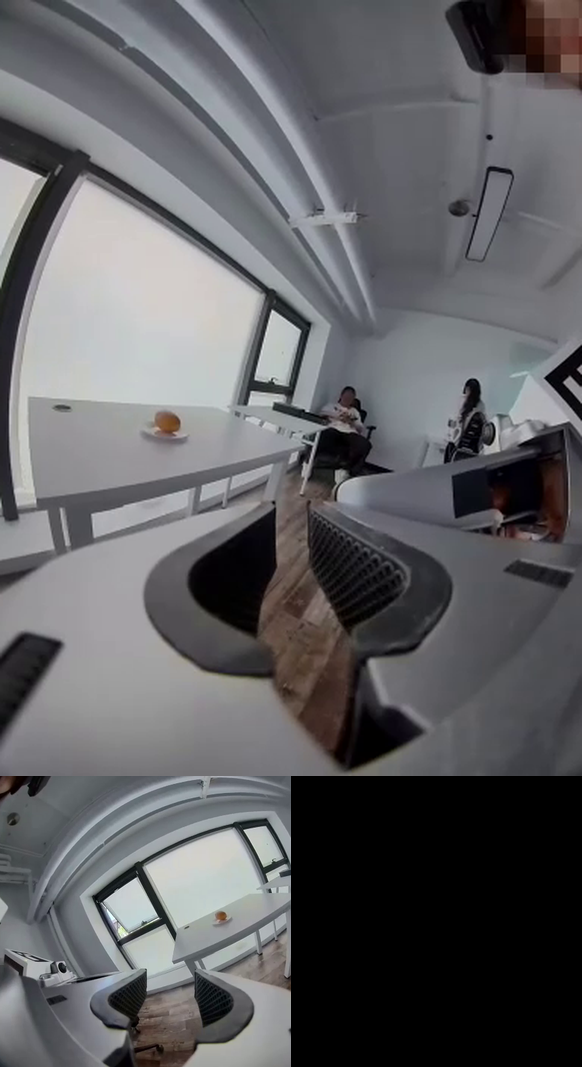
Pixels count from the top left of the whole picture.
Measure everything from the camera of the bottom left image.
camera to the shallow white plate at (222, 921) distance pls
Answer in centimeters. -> Somewhere near 55.6 centimeters.
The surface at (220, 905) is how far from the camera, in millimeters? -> Close to 1090 millimeters.
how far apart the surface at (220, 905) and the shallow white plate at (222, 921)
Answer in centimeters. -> Approximately 74.8 centimeters.
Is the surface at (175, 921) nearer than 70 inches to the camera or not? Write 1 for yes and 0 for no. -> 1
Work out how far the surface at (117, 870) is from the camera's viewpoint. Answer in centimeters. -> 128.9 centimeters or so.
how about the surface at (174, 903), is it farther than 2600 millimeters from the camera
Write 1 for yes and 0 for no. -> 0
